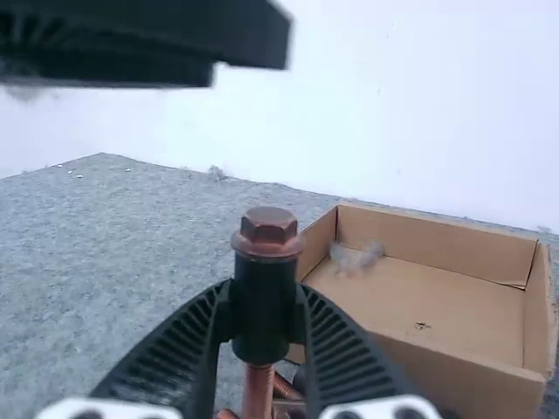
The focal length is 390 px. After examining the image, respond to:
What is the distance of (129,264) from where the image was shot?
33.6cm

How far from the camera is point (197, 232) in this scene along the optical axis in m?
0.40

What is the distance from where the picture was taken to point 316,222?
12.32 inches

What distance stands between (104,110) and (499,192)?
1.966 ft

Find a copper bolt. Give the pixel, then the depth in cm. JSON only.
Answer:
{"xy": [266, 230], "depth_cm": 10.7}

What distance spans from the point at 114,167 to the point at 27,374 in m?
0.46

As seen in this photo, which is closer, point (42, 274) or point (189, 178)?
point (42, 274)

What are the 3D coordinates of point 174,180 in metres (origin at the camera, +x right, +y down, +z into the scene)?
(-0.162, -0.043, 0.561)

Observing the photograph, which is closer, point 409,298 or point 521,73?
point 409,298

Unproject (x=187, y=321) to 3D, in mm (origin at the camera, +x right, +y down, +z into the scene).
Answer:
(-26, 29, 101)

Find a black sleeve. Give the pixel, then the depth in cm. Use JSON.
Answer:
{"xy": [263, 315], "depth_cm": 11.4}

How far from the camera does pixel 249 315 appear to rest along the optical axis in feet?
0.38

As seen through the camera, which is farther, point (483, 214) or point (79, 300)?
point (483, 214)

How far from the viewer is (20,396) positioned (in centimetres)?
20.5

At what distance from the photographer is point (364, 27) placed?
0.41 metres

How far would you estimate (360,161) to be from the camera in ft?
1.52

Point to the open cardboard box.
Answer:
(454, 350)

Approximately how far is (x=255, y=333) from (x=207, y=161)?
492mm

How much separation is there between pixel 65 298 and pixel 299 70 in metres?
0.34

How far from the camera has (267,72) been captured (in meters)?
0.48
